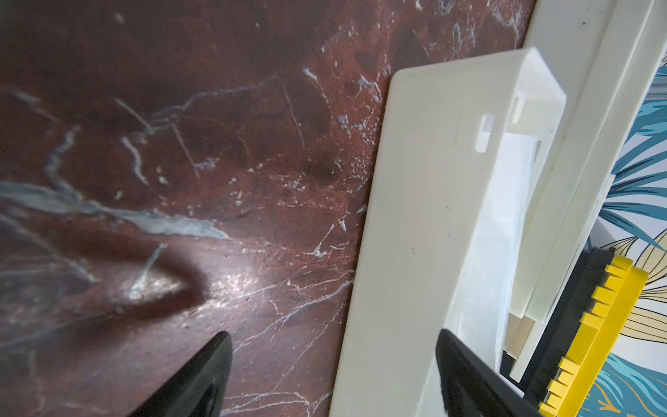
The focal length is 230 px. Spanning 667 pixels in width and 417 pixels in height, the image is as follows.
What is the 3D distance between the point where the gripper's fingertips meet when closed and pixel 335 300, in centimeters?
7.0

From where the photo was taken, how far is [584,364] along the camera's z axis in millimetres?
470

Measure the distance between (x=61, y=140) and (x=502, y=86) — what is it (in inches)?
6.02

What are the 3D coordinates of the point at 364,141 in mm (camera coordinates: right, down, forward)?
(19, -36, 136)

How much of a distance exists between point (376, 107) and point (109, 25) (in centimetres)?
11.2

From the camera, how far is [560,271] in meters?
0.21

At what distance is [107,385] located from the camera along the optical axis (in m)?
0.09

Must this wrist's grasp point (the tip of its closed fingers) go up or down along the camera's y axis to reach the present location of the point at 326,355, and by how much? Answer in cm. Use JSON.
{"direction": "down", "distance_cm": 5.4}

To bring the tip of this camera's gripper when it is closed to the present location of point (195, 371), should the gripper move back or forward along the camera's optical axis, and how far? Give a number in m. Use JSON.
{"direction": "back", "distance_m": 0.023}

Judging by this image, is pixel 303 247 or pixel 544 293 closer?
pixel 303 247

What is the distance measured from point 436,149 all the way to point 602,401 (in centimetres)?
86.8

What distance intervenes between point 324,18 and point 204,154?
0.245 feet

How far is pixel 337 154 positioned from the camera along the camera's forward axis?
0.419 feet

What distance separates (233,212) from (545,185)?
0.840ft

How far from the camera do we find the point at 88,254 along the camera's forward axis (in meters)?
0.08

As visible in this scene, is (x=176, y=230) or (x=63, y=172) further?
(x=176, y=230)

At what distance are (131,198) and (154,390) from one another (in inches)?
3.23

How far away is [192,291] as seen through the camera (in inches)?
3.95

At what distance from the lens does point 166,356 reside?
0.333 ft

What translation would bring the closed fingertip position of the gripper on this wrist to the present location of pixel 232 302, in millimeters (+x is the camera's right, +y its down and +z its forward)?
(-49, -7, 18)

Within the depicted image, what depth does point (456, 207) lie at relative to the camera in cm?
11.6

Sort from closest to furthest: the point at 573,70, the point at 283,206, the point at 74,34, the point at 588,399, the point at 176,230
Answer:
the point at 74,34, the point at 176,230, the point at 283,206, the point at 573,70, the point at 588,399

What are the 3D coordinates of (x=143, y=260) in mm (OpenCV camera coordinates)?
(-69, 18, 86)

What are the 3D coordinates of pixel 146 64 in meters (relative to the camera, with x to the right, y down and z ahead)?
(-0.057, -0.041, 0.071)

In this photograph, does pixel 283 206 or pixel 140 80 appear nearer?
pixel 140 80

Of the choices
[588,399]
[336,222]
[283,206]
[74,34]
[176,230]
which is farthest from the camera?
[588,399]

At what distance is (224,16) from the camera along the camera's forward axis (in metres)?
0.08
